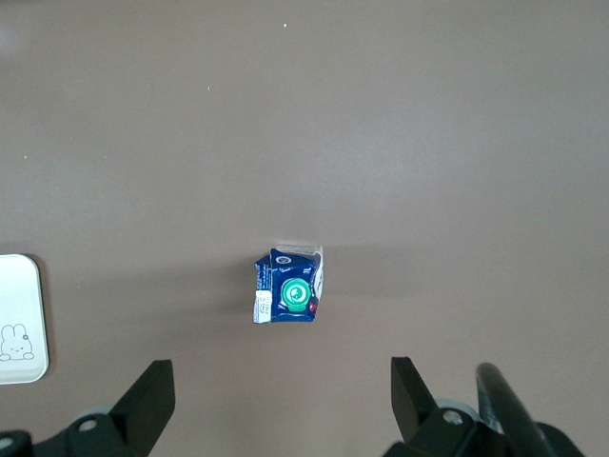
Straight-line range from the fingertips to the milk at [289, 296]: 24 centimetres.
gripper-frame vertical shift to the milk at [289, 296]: Down by 4 centimetres.
